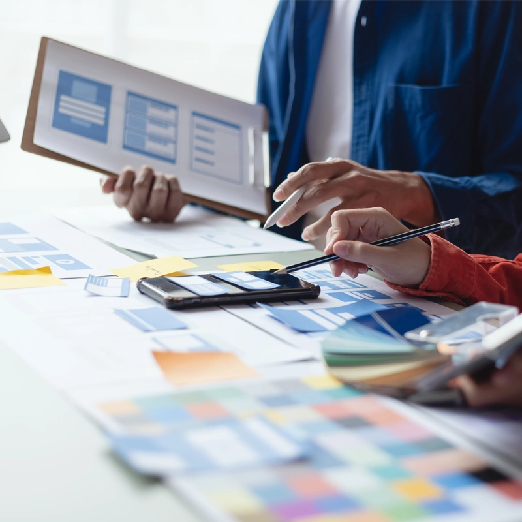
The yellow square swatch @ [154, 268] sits 95.7 cm from the camera.
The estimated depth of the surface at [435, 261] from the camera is 92.0 cm.
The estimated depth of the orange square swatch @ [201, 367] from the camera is 72.4 cm.
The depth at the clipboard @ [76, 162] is 116.7 cm.
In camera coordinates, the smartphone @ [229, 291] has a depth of 86.9 cm.
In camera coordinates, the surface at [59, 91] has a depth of 118.7 cm.
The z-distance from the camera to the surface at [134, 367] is 72.1 cm.
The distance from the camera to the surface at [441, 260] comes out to 92.3 cm.
